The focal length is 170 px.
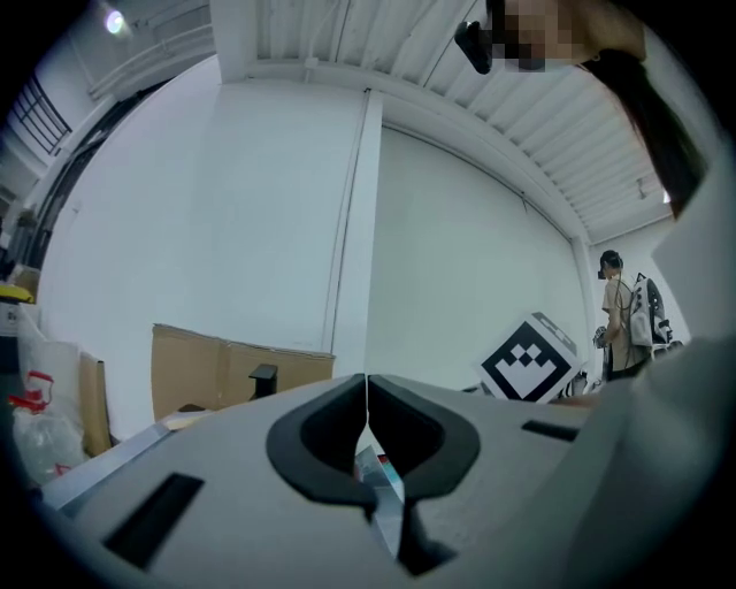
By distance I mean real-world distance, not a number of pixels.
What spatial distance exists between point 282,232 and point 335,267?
0.734 ft

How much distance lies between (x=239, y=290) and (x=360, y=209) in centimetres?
49.9

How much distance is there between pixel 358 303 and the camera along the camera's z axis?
0.532 metres

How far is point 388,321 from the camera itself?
0.769 meters

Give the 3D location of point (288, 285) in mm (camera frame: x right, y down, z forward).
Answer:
(-247, -18, 518)

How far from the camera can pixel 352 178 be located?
2.161ft

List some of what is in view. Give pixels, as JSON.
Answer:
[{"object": "faucet", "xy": [262, 381]}, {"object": "person", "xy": [621, 323]}]

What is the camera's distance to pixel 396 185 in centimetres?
96.2

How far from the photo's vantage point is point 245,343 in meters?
0.428

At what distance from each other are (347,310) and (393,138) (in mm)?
1373

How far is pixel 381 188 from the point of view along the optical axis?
0.927 m

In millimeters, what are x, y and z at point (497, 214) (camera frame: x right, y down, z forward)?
(1119, -661, 1211)

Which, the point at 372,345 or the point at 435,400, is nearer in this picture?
the point at 435,400

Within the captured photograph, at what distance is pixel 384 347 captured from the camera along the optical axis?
73.3 cm

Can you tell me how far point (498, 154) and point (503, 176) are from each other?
10.53 inches

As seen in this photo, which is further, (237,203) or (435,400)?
(237,203)

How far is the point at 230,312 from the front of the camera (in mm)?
454

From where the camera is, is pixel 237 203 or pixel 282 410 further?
pixel 237 203
